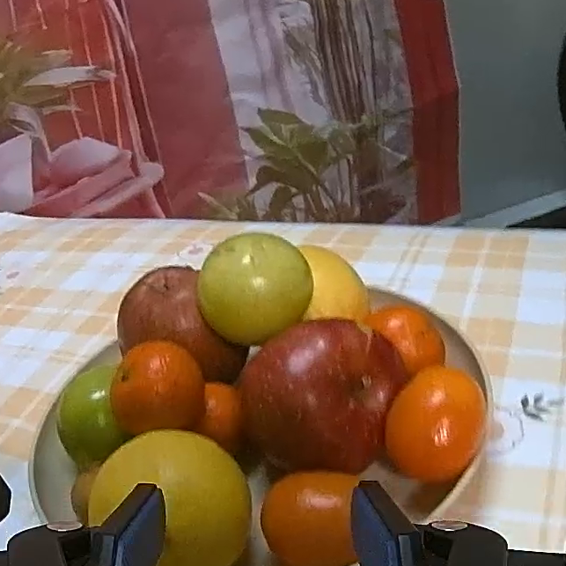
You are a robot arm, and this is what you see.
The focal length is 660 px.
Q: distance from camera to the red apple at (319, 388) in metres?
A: 0.229
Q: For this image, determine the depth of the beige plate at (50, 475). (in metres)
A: 0.268
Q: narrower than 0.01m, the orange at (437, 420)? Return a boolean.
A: false
